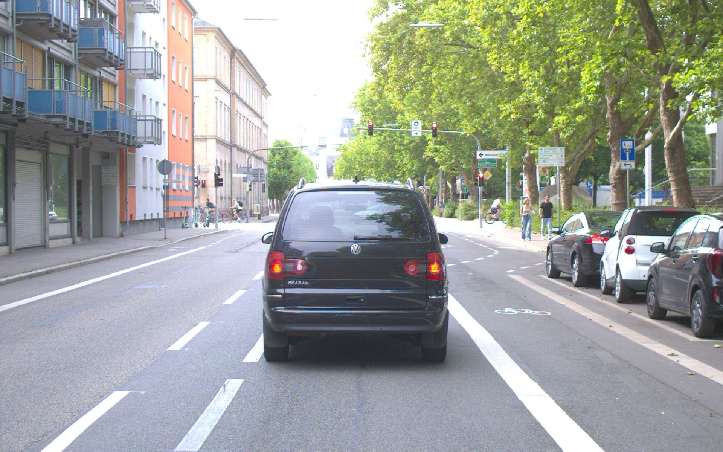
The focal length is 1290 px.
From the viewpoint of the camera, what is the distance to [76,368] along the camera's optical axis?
12.1 metres

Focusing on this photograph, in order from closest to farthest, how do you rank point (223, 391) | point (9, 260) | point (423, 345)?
point (223, 391) → point (423, 345) → point (9, 260)

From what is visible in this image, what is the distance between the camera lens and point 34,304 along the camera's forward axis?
20112mm

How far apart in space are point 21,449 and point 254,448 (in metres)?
1.45

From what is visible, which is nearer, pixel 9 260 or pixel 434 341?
pixel 434 341

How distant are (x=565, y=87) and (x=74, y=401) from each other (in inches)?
1790

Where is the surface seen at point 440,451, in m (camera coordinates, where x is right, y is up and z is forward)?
(0.51, -1.43, 8.08)

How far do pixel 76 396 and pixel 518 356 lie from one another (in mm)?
4823

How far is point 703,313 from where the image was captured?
15.4 metres

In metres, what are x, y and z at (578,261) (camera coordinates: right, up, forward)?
(4.23, -0.76, 24.84)

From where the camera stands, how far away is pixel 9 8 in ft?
112

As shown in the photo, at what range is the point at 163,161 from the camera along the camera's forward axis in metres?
59.3

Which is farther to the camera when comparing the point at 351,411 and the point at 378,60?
the point at 378,60

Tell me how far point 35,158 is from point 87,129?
1707mm

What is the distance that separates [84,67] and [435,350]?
3369 cm

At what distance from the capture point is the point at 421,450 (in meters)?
8.07

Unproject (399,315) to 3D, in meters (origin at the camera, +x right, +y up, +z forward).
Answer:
(0.36, -0.82, 11.32)

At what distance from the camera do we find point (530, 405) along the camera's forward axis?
987cm

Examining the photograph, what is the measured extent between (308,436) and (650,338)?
308 inches

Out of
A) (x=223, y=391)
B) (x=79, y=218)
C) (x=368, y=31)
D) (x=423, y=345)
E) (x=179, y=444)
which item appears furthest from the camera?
(x=368, y=31)

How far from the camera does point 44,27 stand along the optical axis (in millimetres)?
36596

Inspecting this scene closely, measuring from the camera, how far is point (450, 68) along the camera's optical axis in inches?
2736

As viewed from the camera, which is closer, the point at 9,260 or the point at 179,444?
the point at 179,444
